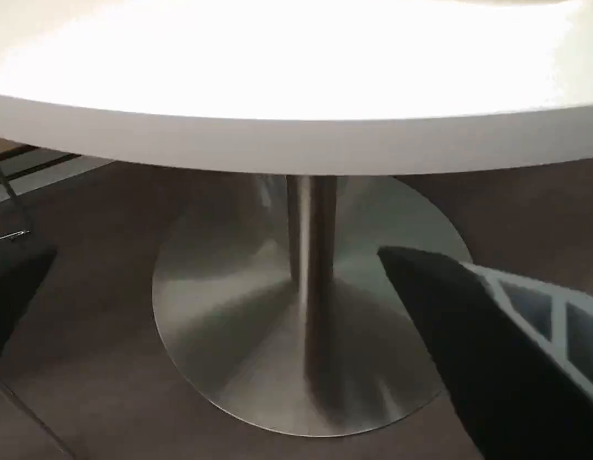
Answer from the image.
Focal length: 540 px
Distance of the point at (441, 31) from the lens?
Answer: roughly 7.3 inches
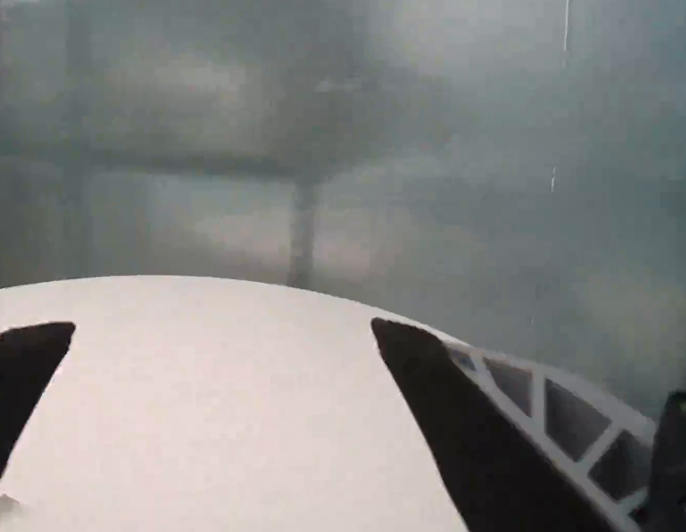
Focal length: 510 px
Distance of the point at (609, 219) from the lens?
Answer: roughly 35.0 inches
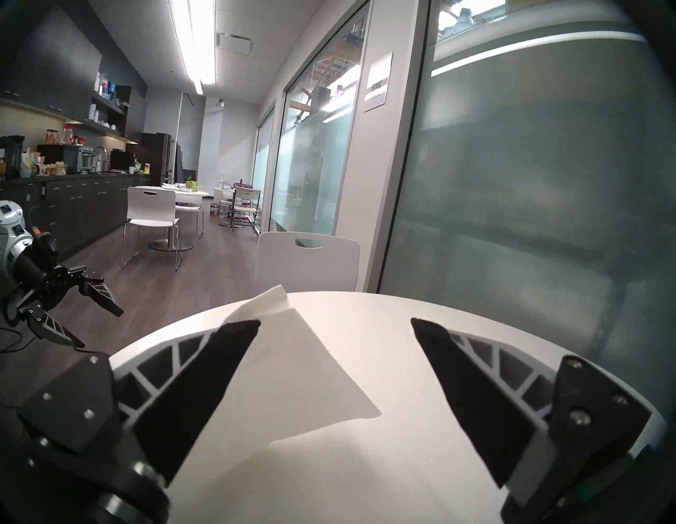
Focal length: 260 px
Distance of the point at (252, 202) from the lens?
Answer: roughly 201.2 inches
